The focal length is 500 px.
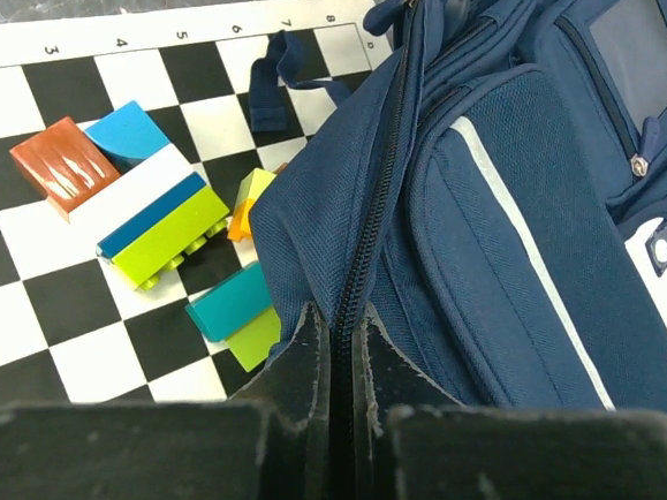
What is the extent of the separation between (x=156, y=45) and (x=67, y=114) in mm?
69

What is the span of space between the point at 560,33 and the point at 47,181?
26.9cm

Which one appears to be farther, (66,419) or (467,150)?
(467,150)

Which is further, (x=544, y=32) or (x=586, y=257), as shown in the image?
(x=544, y=32)

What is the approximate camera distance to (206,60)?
12.52 inches

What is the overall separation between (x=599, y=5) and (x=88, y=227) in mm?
300

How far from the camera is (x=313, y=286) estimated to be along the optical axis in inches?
5.19

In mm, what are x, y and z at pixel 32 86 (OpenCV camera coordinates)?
(-162, -88, 273)

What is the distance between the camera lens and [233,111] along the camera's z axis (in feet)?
1.052

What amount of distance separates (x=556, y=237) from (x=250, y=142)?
7.80 inches

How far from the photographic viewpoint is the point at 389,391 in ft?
0.266

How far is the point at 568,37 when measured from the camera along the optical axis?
26.0cm

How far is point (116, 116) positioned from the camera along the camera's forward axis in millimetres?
259

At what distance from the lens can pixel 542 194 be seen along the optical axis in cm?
20.6

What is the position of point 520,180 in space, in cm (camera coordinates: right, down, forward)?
(7.5, -2.8, 19.9)

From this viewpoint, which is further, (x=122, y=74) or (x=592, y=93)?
(x=122, y=74)

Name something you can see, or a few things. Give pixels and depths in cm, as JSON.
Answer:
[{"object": "main zip", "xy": [383, 172], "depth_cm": 15.2}]

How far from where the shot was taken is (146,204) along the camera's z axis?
25.9 centimetres
